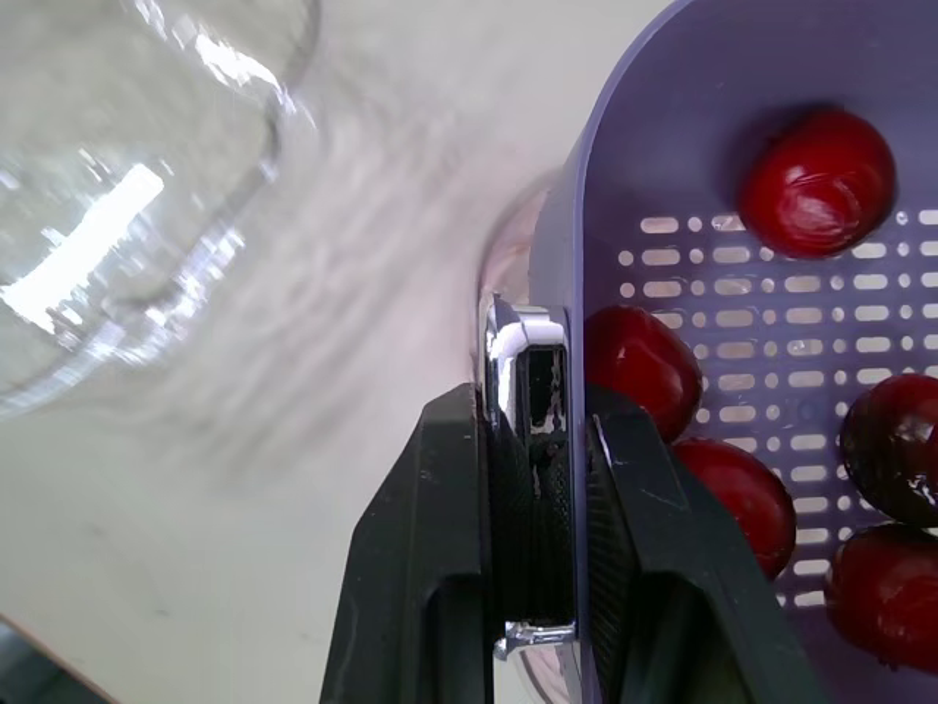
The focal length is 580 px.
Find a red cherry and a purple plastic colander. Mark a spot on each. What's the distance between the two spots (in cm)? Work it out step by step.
Red cherry: at (818, 191), depth ≈ 12.1 cm
Purple plastic colander: at (789, 338), depth ≈ 14.0 cm
Difference in the image plane ≈ 3.1 cm
Depth difference = 14.0 − 12.1 = 1.9 cm
Straight-line distance = √(difference in the image plane² + depth difference²) = √(3.1² + 1.9²) = 3.6 cm
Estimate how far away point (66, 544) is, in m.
0.19
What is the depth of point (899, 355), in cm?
14.2
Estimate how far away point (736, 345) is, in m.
0.14
